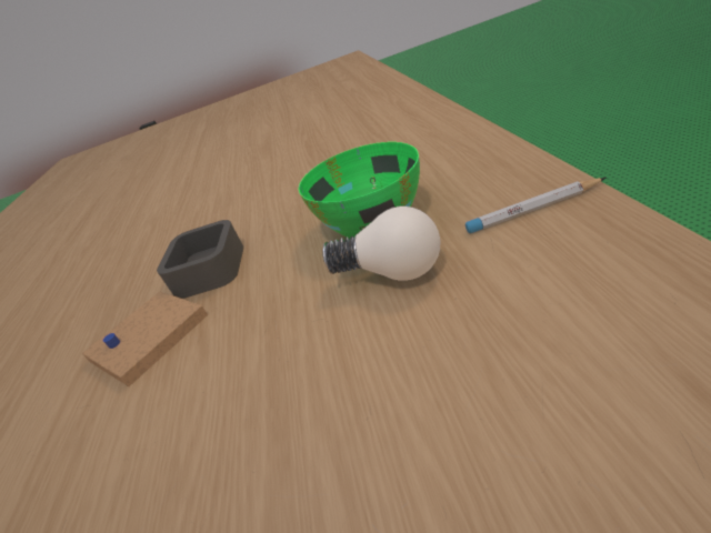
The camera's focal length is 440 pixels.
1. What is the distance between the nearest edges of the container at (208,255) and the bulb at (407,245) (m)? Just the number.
0.108
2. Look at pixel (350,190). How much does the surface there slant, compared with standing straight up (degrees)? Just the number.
30
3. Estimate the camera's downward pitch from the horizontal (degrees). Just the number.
34
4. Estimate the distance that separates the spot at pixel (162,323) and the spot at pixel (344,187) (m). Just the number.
0.206
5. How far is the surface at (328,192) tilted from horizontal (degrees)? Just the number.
66
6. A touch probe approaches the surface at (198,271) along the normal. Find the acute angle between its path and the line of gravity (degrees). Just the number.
90
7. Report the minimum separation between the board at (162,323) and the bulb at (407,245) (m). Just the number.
0.114
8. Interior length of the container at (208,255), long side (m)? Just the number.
0.060
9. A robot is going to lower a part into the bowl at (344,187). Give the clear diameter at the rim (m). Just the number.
0.106
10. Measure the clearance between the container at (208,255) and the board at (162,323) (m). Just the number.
0.005
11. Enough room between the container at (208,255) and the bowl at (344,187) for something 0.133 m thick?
No
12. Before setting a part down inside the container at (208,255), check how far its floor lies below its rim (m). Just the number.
0.023
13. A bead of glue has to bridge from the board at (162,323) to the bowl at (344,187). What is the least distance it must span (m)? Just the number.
0.120
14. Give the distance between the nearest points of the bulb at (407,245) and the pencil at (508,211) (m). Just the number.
0.035
